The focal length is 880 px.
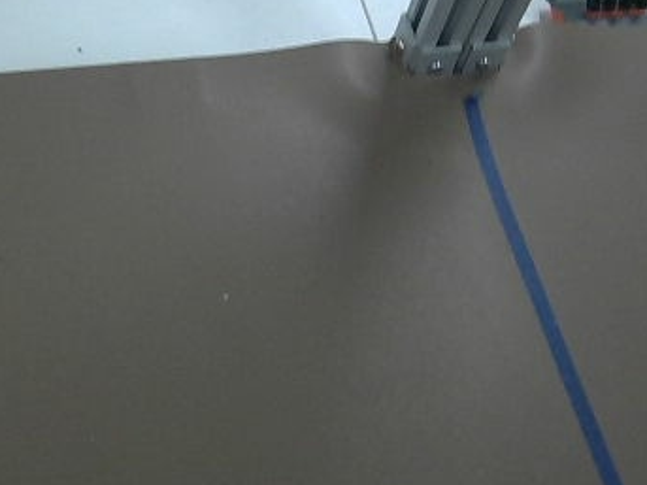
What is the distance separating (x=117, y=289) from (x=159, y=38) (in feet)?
1.05

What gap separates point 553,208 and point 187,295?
24.4cm

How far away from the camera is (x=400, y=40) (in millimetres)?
556

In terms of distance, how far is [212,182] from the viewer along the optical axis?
51.9 cm

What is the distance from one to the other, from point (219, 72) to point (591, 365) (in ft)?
0.95

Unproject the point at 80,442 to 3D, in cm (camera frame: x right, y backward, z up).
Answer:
(-11.5, -42.0, -9.5)

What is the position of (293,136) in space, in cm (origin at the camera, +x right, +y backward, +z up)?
(-1.9, -54.7, 6.6)

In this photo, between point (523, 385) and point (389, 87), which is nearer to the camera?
point (523, 385)

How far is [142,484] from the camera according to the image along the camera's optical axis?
416 millimetres

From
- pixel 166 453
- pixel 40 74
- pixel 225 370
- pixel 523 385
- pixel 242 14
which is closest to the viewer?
pixel 166 453

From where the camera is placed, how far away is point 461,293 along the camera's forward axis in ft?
1.69

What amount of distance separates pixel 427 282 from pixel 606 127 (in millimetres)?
202

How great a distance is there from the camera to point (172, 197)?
0.51 m

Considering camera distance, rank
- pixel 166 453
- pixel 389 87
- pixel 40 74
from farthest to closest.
pixel 389 87 → pixel 40 74 → pixel 166 453

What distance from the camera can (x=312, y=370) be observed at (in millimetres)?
467

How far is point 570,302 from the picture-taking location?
52.8cm

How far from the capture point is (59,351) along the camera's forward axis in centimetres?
44.2

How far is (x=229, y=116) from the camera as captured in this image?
54.6cm

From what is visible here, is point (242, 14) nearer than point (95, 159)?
No

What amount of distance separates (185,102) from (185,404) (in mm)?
199

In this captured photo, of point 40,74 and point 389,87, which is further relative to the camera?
point 389,87

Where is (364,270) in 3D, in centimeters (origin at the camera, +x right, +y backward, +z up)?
(2.4, -50.8, -1.6)

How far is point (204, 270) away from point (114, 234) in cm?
5.4
